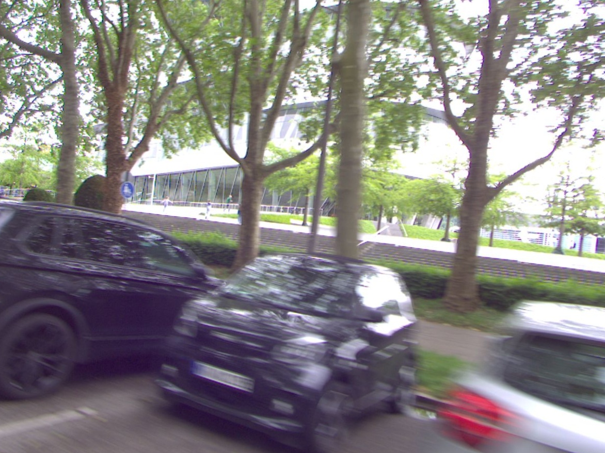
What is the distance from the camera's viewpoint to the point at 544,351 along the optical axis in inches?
97.6

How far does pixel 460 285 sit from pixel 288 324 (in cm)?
1030

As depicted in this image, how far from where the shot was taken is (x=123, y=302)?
490 centimetres

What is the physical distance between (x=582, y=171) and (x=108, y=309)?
1353 inches

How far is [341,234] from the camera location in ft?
24.7

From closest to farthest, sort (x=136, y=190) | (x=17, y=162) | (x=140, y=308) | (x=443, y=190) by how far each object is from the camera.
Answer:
(x=140, y=308) → (x=136, y=190) → (x=443, y=190) → (x=17, y=162)

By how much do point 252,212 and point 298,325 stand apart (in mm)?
13177

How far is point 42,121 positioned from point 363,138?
32.6m

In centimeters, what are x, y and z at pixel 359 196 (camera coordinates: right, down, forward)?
(83, -42, 753)

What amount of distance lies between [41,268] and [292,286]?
2.77 m

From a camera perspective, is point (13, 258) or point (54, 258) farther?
point (54, 258)

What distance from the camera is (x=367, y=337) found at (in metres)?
4.33

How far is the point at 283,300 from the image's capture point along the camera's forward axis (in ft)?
15.0

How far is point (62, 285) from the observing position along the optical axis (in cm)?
442

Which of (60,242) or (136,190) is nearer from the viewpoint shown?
(60,242)

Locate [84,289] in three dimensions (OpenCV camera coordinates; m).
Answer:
(-1.98, 0.55, 4.57)

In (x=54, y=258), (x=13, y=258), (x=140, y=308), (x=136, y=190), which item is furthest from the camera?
(x=136, y=190)

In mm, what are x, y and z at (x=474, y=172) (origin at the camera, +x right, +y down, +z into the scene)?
(4408, -1316, 13209)

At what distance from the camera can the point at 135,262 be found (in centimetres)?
527

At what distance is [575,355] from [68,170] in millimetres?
10985

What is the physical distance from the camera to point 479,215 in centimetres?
1326

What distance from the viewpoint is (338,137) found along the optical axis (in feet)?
24.7

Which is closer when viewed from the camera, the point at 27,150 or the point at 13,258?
the point at 13,258
